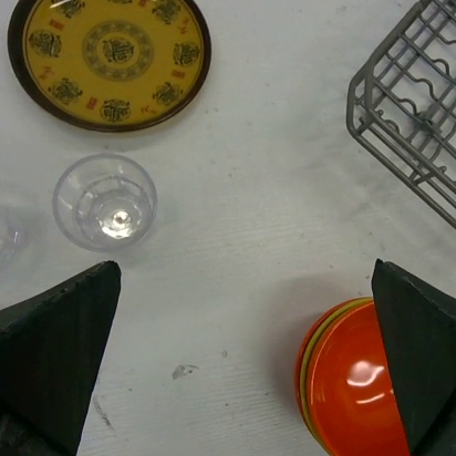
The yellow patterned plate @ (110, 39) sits 28.8cm from the gripper's fingertips.
